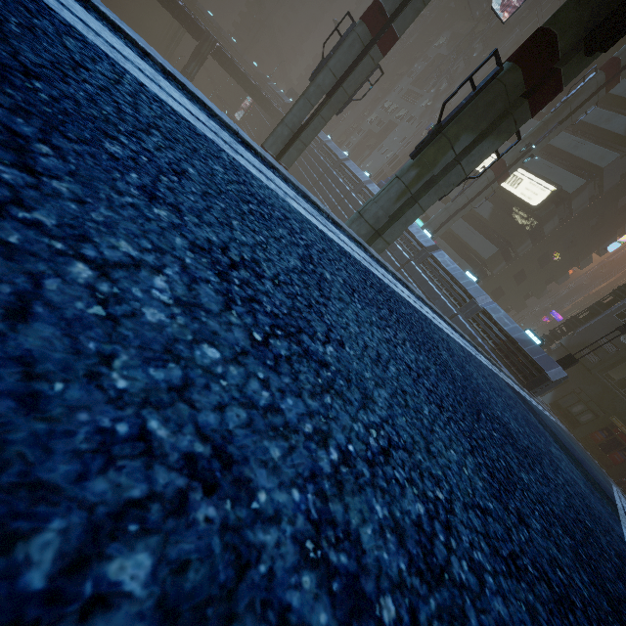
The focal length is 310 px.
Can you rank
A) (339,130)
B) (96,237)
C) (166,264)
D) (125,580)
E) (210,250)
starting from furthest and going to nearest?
(339,130)
(210,250)
(166,264)
(96,237)
(125,580)

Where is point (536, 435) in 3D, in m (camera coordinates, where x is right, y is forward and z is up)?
(2.95, 4.13, -1.62)

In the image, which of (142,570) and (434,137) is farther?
(434,137)

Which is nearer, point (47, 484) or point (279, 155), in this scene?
point (47, 484)

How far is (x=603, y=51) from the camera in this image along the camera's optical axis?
9039 millimetres

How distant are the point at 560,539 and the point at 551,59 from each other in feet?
42.8

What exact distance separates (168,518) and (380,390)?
35.1 inches

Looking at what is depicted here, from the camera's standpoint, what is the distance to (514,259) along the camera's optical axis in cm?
3444

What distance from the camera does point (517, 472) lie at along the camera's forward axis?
75.1 inches

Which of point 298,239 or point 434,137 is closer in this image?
point 298,239

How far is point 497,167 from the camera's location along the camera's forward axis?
1005 inches

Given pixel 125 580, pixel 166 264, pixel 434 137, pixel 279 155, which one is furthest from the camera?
pixel 279 155

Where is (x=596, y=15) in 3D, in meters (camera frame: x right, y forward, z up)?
(8.05, 8.90, 8.47)

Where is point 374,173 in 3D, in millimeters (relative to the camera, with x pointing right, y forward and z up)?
(10187, 52156, 23226)

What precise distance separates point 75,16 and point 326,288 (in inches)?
69.1

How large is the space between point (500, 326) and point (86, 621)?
2240 centimetres

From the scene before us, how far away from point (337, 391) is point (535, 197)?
128ft

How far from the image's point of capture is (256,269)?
3.50ft

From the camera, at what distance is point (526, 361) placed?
58.3ft

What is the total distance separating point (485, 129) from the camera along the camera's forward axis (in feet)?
35.2

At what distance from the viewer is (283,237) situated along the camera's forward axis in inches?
61.9

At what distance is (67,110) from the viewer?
0.85m

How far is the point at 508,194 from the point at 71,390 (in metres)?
40.6
